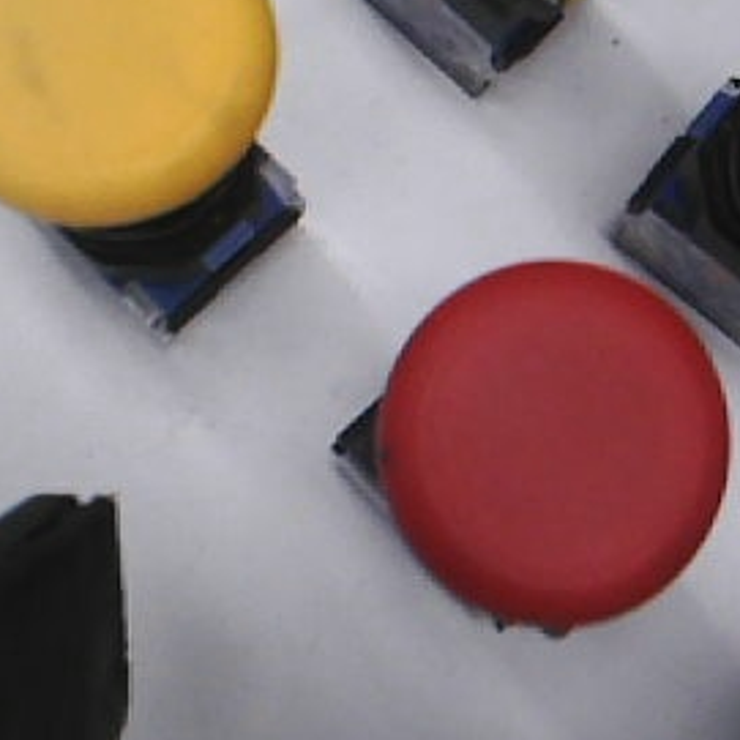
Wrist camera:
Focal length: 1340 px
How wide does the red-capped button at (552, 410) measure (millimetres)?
38 mm.
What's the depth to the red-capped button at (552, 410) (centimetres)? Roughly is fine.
14 cm.
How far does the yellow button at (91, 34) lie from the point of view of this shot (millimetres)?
142 mm.
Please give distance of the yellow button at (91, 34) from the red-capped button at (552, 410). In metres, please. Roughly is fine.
0.06 m.
